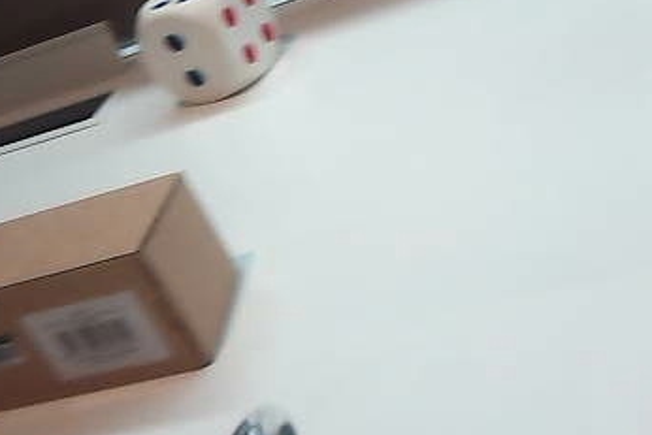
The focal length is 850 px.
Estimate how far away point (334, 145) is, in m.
0.523
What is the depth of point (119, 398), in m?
0.391
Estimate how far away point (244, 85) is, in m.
0.657
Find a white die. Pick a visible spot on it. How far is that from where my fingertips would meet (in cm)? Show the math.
Where the fingertips would meet: pixel (266, 425), depth ≈ 9.6 cm
White die: pixel (208, 31), depth ≈ 63.1 cm
Ahead = object depth − fingertip depth = 63.1 − 9.6 = 53.5 cm
Right of the fingertips ≈ -9.3 cm
Down from the fingertips ≈ -8.2 cm
Straight-line distance = √(ahead² + right² + down²) = √(53.5² + (-9.3)² + (-8.2)²) = 54.9 cm
